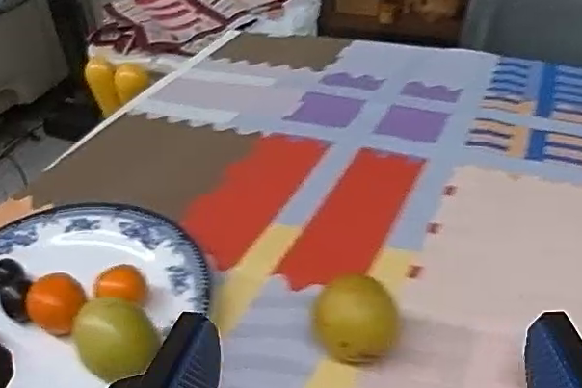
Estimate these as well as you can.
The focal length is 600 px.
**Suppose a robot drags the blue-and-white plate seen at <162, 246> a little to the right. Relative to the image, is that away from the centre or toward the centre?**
Toward the centre.

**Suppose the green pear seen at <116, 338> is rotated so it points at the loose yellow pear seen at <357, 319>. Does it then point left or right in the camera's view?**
Right.

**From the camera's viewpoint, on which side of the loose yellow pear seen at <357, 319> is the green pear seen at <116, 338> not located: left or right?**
Right.

